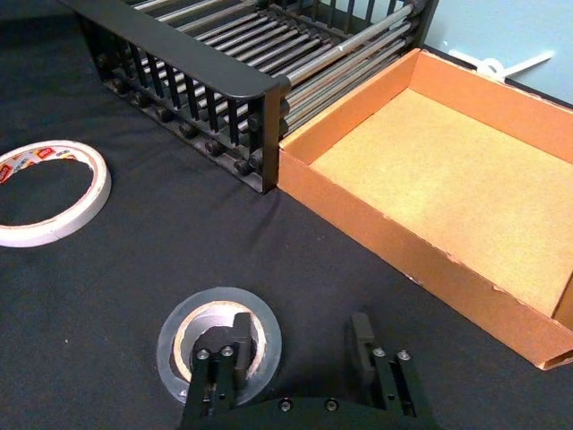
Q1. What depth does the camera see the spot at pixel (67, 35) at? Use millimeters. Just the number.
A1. 404

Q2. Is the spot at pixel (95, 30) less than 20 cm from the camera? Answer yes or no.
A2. No.

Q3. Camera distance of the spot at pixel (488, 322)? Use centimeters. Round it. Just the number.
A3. 20

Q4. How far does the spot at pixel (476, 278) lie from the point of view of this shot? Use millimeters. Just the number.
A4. 186

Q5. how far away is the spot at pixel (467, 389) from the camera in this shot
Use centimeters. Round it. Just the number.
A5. 18

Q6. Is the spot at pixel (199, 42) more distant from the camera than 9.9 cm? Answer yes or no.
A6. Yes.

